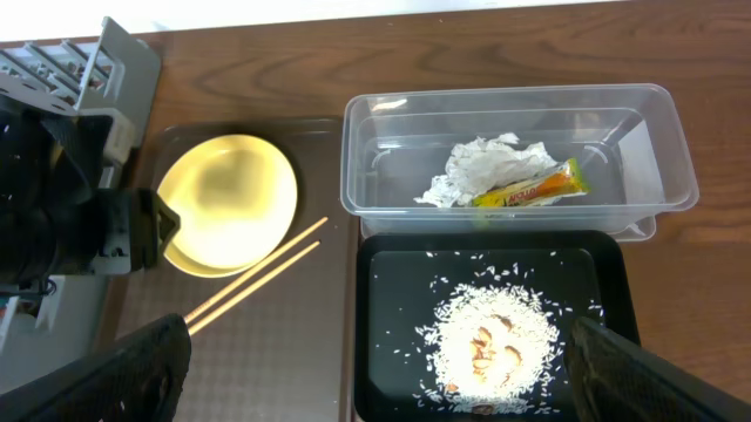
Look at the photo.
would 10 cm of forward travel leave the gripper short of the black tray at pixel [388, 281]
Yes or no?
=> yes
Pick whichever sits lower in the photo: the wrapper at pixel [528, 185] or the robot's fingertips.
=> the robot's fingertips
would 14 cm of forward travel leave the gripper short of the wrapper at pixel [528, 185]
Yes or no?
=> yes
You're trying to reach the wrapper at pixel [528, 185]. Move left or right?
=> right
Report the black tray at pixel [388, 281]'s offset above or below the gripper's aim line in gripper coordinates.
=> 18.2 cm down
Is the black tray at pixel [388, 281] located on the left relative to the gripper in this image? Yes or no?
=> no
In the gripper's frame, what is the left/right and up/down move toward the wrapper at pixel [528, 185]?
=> 17.4 cm right, 8.2 cm down
